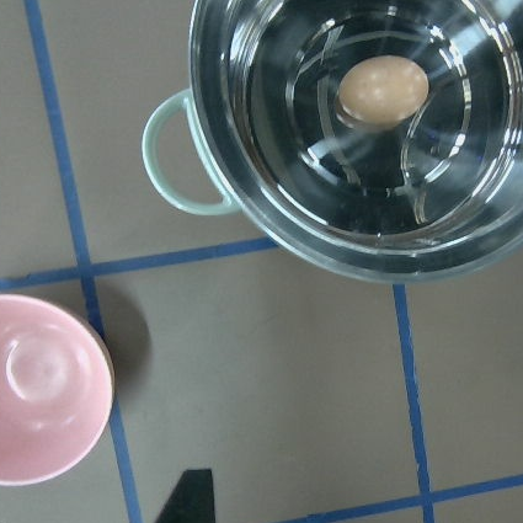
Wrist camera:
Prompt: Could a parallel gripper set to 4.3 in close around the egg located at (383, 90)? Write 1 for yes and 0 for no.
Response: 1

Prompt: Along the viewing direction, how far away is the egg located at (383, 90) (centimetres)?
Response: around 37.1 cm

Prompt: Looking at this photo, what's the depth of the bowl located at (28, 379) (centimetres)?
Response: around 43.2 cm

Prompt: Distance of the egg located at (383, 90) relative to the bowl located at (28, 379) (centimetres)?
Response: around 33.8 cm

